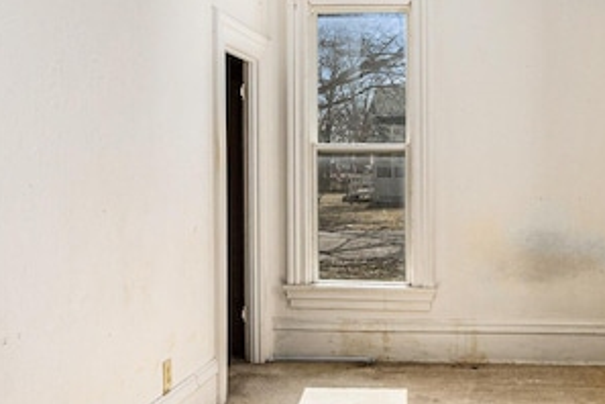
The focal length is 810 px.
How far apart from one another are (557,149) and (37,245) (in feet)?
11.0

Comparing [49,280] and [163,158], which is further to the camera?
[163,158]

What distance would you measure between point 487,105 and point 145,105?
241cm

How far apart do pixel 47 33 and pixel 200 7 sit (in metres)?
1.43

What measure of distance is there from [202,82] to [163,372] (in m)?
1.35

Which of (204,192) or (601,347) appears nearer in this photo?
(204,192)

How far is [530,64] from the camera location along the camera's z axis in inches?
191

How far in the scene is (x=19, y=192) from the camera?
2.38m

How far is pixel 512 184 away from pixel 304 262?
139 centimetres

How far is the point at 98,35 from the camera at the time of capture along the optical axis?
2.85m

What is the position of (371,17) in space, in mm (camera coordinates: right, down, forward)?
(441, -1170, 5072)

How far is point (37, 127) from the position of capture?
247 centimetres

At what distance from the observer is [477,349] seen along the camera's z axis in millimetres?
5012

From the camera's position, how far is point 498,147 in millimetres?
4917

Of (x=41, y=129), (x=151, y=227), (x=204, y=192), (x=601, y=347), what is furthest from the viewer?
(x=601, y=347)

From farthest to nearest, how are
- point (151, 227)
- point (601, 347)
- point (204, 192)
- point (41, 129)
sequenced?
point (601, 347) → point (204, 192) → point (151, 227) → point (41, 129)

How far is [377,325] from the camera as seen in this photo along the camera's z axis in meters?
5.11

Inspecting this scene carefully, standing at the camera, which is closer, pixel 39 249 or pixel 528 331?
pixel 39 249

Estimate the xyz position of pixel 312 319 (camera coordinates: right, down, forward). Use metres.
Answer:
(0.07, 0.73, 5.18)

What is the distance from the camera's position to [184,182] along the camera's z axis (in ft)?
12.3

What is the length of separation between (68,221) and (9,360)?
48cm

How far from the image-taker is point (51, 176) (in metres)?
2.55

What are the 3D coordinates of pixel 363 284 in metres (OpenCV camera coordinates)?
(0.39, 0.52, 5.15)
